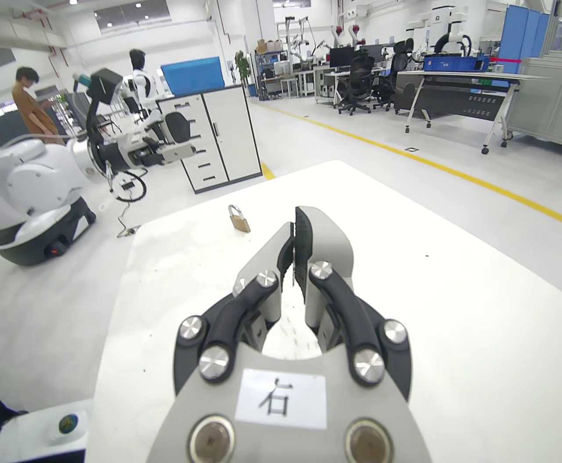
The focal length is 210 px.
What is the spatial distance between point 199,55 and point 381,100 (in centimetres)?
459.9

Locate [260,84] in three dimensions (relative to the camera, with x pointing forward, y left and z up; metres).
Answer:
(5.653, 0.687, 3.771)

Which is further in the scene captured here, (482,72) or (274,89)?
(274,89)

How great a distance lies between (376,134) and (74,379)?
3.71 meters

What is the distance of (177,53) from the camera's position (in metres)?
4.87

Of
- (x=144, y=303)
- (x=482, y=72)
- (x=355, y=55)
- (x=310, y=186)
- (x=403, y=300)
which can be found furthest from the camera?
(x=355, y=55)

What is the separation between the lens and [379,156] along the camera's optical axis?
2.35m

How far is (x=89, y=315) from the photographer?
121.6 centimetres

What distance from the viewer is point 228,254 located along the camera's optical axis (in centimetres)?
40.0

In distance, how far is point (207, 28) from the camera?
4.83 metres

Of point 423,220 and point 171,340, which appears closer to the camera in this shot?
point 171,340

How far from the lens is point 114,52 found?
4390 mm

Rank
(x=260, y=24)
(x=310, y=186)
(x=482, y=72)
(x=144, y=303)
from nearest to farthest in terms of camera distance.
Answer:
(x=144, y=303) < (x=310, y=186) < (x=482, y=72) < (x=260, y=24)

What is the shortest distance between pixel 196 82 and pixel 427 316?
279.0cm

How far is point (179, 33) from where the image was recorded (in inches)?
184.46

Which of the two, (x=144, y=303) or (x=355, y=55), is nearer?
(x=144, y=303)

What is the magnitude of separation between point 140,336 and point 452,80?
340.4cm

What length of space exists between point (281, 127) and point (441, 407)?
4390mm

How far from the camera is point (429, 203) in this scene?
1.54m

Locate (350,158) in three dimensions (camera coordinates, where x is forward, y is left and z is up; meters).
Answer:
(2.465, -0.763, 0.748)

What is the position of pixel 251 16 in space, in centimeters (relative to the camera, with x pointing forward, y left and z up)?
(494.0, 86.5, 517.4)

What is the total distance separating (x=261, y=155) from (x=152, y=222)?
2651mm

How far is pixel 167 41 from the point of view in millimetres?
4672
